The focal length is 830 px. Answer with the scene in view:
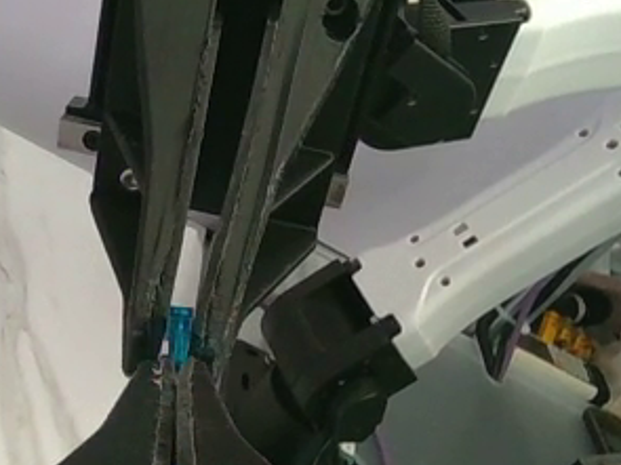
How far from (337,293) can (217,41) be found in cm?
33.3

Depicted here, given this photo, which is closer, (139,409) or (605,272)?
(139,409)

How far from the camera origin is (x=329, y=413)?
49.6cm

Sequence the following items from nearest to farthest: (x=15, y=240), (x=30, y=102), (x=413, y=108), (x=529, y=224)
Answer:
(x=413, y=108)
(x=529, y=224)
(x=15, y=240)
(x=30, y=102)

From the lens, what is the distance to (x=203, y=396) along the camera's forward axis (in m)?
0.120

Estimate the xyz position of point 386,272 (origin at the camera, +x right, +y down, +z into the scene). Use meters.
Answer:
(0.043, 0.024, 0.494)

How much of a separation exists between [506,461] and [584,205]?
0.352 m

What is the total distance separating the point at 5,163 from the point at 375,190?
0.380 meters

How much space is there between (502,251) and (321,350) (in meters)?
0.114

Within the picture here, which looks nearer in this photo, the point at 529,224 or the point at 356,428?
the point at 529,224

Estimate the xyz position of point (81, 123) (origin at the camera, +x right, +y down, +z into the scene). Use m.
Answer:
(-0.063, -0.030, 0.221)

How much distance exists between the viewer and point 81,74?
0.723m

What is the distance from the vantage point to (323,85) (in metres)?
0.175

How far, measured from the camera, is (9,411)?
1.536 ft

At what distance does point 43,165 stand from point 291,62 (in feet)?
1.803

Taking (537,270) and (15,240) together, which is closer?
(537,270)

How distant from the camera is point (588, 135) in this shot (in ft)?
1.586

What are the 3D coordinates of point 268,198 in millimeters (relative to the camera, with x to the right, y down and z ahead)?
(-9, -7, 167)

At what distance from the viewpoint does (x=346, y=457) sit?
599mm

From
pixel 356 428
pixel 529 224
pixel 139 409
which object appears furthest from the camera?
pixel 356 428

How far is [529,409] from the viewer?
0.839 meters

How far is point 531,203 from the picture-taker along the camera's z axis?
1.567ft

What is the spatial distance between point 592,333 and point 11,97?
27.51 inches
